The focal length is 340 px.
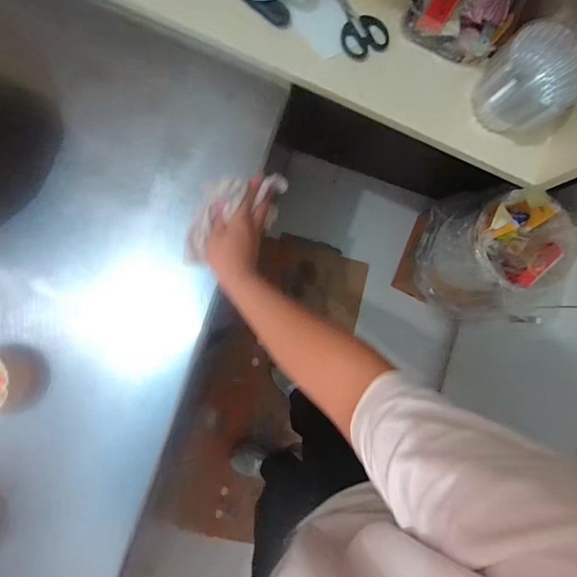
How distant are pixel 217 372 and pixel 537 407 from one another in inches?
39.33

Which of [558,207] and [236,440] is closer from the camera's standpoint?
[558,207]

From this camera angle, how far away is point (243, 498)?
114.1 cm

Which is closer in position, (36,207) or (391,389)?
(391,389)

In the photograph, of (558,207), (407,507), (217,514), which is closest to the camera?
(407,507)

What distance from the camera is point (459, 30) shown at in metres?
0.46

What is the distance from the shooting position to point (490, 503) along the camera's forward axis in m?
0.18

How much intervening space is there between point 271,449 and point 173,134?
3.613ft

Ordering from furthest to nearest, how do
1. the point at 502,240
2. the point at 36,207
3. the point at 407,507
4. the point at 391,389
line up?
the point at 502,240 → the point at 36,207 → the point at 391,389 → the point at 407,507

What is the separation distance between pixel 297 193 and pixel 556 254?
2.934 ft

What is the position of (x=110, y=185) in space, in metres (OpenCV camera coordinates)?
(-0.236, -0.136, 0.455)

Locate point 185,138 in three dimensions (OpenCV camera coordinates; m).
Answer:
(-0.139, -0.203, 0.462)

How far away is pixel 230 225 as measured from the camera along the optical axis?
43.1cm

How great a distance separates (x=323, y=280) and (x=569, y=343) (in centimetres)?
72.3

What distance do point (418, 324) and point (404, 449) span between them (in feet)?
4.30

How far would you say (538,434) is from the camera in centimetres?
97.2

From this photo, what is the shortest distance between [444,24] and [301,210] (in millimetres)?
981

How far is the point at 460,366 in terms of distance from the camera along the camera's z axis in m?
1.24

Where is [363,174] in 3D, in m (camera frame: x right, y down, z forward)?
(0.284, -0.429, 1.279)

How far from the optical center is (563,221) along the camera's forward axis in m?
0.84

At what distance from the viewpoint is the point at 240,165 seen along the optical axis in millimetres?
473

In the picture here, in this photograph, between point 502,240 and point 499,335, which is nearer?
point 502,240

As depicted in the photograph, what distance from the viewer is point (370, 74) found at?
0.85 m
